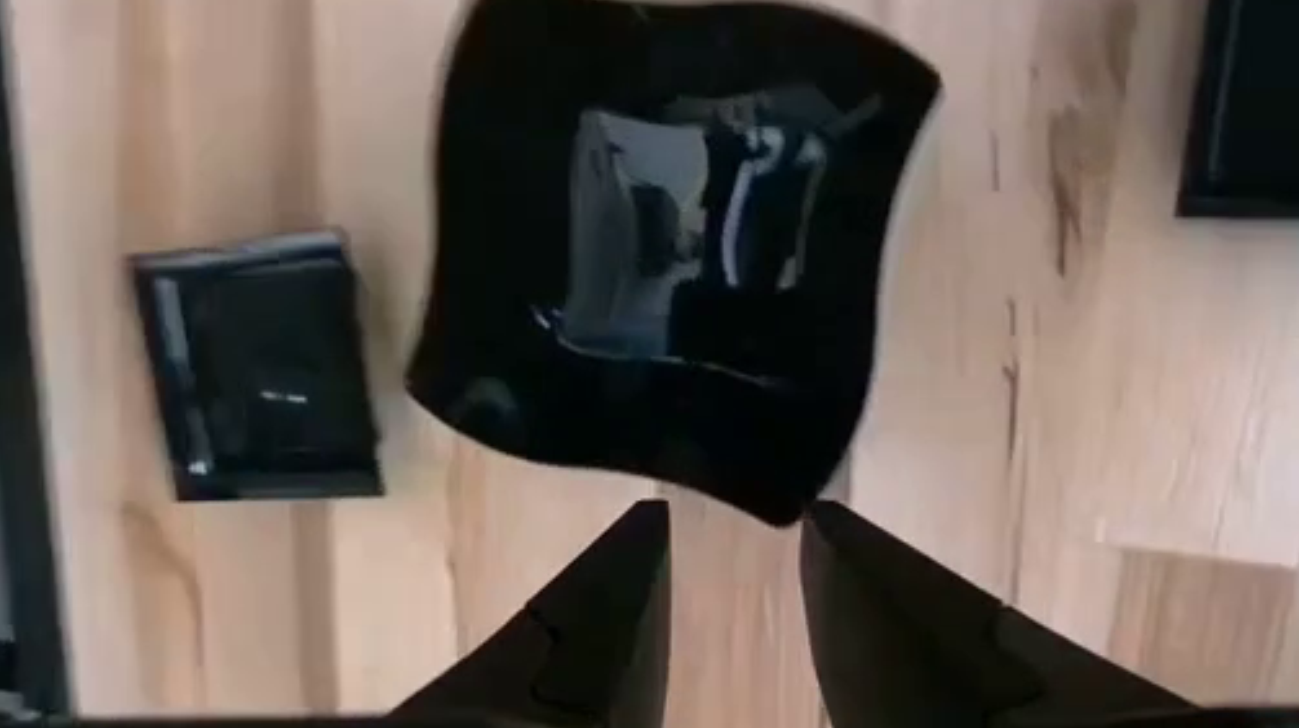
What's smaller in real life, the black dish at pixel (677, 138) or the small black plate at pixel (246, 305)?

The small black plate.

If the small black plate at pixel (246, 305) is your reference, is the black dish at pixel (677, 138) up or down in this image?

Up.

Direction check: does moving the small black plate at pixel (246, 305) to the black dish at pixel (677, 138) mean going left or right in the image?

Right.

